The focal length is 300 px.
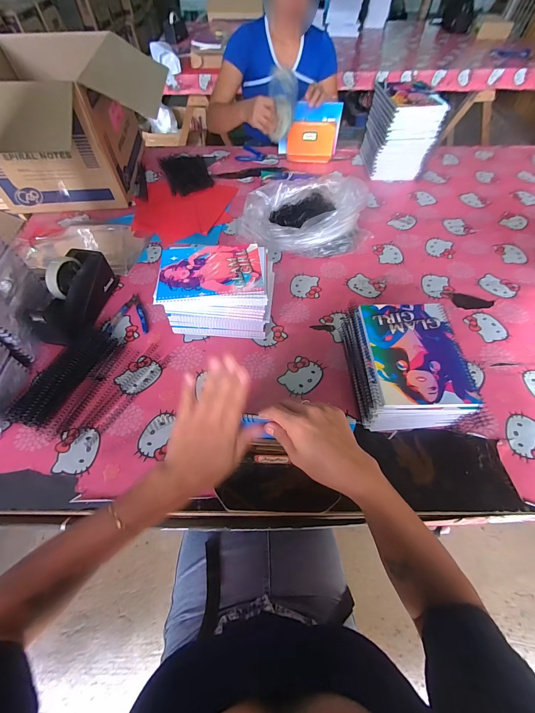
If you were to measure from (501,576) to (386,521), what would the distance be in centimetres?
135.6

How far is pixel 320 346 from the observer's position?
0.626 meters

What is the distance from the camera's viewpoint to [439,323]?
51.5 cm

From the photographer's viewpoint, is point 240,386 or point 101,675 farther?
point 101,675

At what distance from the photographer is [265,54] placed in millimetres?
1060

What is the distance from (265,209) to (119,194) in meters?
0.438

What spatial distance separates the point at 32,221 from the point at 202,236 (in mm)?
540

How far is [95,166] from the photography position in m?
0.811

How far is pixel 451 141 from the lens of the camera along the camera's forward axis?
83.78 inches

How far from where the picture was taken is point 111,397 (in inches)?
22.21

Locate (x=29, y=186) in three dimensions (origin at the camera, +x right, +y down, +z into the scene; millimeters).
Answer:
(-677, -483, 846)

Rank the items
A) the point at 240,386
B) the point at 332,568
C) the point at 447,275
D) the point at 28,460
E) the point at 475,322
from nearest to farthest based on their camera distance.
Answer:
1. the point at 240,386
2. the point at 28,460
3. the point at 332,568
4. the point at 475,322
5. the point at 447,275

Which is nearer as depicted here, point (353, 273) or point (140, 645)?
point (353, 273)

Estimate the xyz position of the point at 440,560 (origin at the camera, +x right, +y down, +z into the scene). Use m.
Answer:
(0.193, 0.228, 0.331)

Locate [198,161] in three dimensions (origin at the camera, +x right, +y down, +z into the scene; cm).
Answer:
(-24.7, -69.7, 106.0)

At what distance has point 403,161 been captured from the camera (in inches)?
37.68

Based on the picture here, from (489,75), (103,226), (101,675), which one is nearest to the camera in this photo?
(103,226)

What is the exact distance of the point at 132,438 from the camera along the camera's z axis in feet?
1.711

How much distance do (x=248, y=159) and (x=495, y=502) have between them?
1.214 metres

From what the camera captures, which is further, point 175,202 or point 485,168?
point 485,168

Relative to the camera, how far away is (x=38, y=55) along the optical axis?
1006 mm

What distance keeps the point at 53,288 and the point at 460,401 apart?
2.488ft

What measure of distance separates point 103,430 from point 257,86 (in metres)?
1.308
